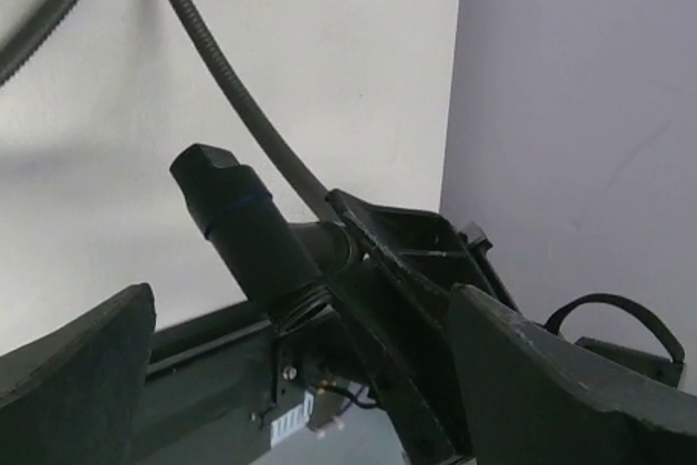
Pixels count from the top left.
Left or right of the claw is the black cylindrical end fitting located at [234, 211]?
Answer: left
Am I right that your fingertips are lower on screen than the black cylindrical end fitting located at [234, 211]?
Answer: yes
